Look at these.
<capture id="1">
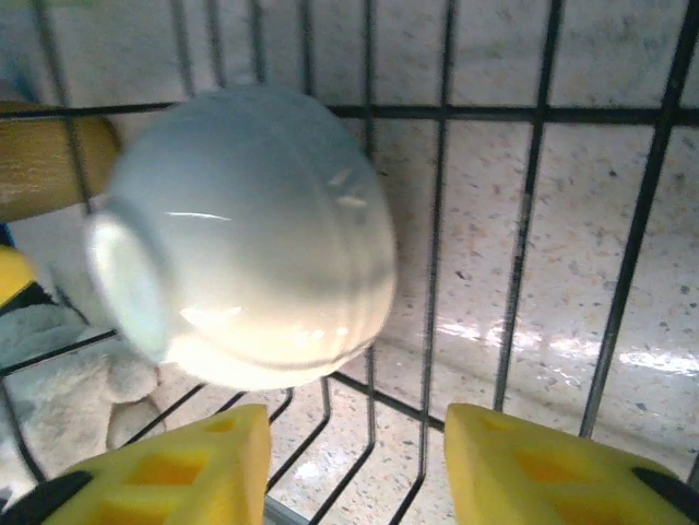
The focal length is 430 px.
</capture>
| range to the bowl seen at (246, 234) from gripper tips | 5.5 cm |
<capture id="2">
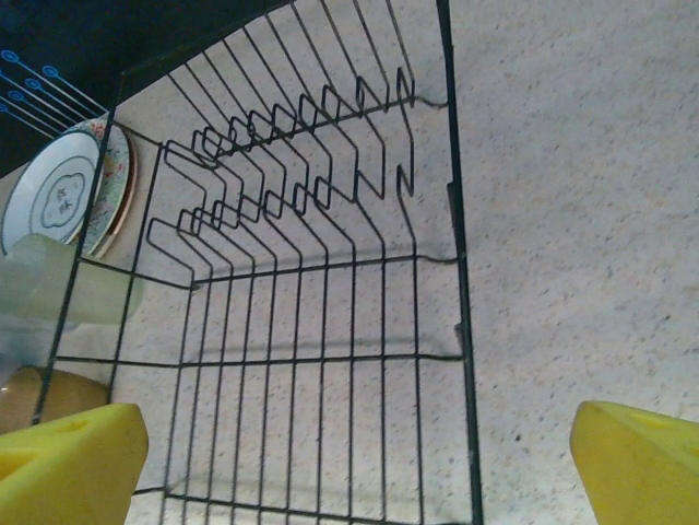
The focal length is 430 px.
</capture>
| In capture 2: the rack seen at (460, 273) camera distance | 21.5 cm |
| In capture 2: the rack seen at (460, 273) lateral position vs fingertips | Right: 5.3 cm |
